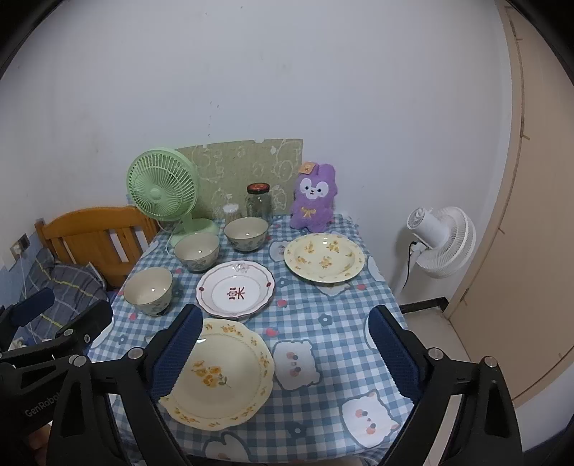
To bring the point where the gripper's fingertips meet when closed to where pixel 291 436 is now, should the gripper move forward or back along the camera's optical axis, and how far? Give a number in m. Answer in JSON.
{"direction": "forward", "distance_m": 0.113}

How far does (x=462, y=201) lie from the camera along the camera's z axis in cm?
80.5

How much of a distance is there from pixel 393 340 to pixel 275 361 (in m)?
0.329

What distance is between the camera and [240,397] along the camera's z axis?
290 mm

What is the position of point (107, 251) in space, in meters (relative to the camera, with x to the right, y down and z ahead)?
(-0.856, 0.024, 0.814)

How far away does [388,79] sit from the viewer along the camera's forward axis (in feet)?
1.724

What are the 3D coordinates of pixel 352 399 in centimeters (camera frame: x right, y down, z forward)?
(11.2, 25.4, 29.0)

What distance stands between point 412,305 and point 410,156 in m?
0.974

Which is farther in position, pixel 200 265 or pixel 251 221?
pixel 251 221

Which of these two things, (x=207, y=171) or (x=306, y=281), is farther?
(x=207, y=171)

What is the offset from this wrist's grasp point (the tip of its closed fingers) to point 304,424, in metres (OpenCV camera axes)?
(0.028, 0.240, 0.130)

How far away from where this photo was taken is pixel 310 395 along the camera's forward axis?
30.3 centimetres

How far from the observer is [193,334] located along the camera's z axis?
9.8 centimetres

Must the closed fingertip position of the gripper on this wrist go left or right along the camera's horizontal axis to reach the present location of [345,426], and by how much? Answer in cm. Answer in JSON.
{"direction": "right", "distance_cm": 9.3}

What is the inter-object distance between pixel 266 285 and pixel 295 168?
0.424m

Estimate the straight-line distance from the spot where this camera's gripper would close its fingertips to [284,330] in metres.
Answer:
0.315

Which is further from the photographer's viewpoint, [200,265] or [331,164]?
[331,164]

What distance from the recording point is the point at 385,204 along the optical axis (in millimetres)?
807

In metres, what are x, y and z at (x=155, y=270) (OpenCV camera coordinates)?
(-0.309, 0.057, 0.462)

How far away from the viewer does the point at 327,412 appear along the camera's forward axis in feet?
0.903

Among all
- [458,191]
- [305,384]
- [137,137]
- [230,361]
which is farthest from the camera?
[458,191]

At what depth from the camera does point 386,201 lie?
79.9 centimetres

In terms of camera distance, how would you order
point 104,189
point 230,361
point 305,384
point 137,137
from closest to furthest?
point 305,384
point 230,361
point 137,137
point 104,189

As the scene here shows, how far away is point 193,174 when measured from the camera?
1.659 feet

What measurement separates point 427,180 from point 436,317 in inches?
39.40

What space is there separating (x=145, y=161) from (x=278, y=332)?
510 millimetres

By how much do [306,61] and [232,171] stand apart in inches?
17.67
